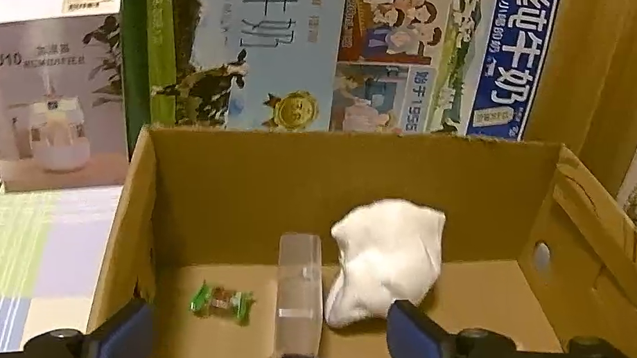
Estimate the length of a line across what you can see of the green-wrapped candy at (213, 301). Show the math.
Real size ≈ 4.5 cm
Opposite edges: (193, 297), (250, 310)
Apparent size = √((250 − 193)² + (310 − 297)²) = 58 px
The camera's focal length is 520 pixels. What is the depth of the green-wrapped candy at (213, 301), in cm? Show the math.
Distance = focal length × real size / apparent size = 520 × 4.5 / 58 = 40.3 cm
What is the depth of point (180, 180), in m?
0.375
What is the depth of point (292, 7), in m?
0.452
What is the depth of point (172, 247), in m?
0.410
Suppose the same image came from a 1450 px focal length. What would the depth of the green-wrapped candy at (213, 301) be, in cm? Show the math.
Distance = focal length × real size / apparent size = 1450 × 4.5 / 58 = 112.5 cm
